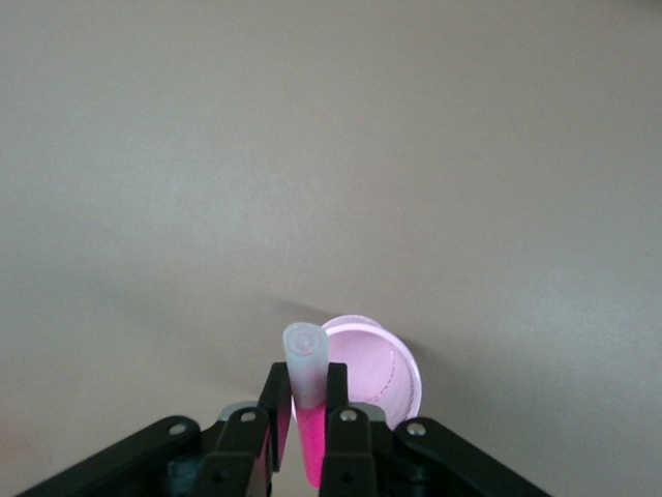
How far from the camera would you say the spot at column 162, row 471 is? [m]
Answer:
0.104
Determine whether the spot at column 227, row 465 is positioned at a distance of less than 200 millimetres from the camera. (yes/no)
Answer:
yes
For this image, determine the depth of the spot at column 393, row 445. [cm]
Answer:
11.2
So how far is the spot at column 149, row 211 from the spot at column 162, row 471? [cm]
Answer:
31.4
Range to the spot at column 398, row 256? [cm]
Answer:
36.7
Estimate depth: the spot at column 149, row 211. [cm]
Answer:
37.4
